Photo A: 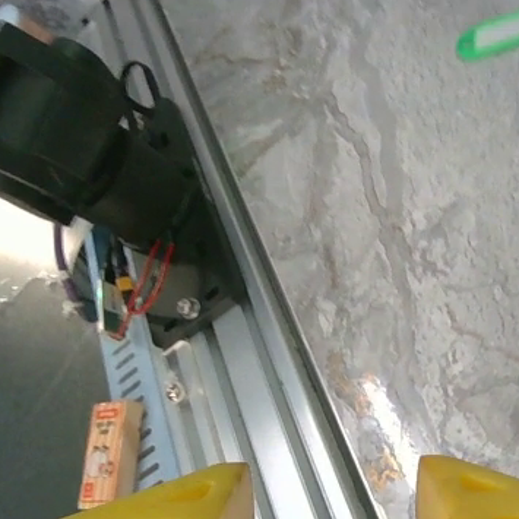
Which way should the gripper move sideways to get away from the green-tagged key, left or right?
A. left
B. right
A. left
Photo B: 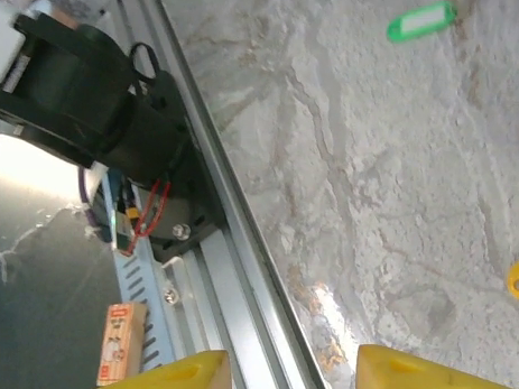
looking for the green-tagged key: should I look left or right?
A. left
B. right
B. right
